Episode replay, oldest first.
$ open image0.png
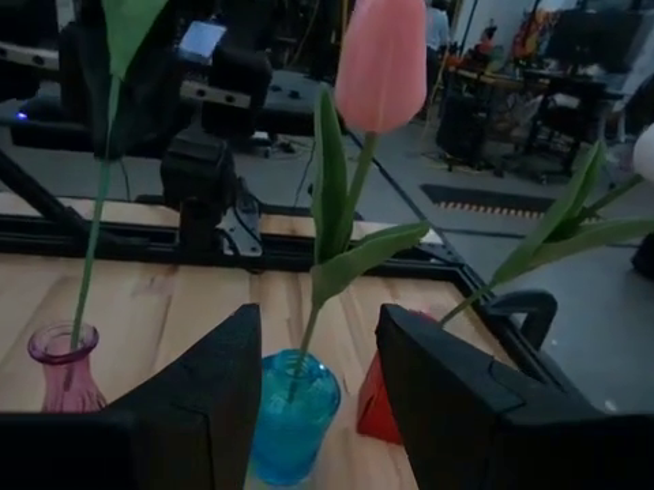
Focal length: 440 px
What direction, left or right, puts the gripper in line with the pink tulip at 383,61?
right
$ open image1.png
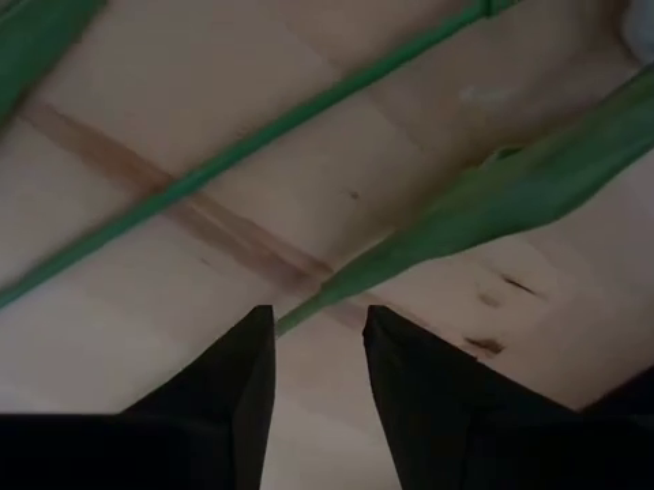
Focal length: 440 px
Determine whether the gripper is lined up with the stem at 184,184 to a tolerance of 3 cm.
no
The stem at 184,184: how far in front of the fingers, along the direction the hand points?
0.7 cm
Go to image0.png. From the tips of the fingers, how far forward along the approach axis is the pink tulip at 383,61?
4.0 cm
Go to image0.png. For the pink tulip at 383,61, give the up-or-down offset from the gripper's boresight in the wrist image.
6.1 cm up
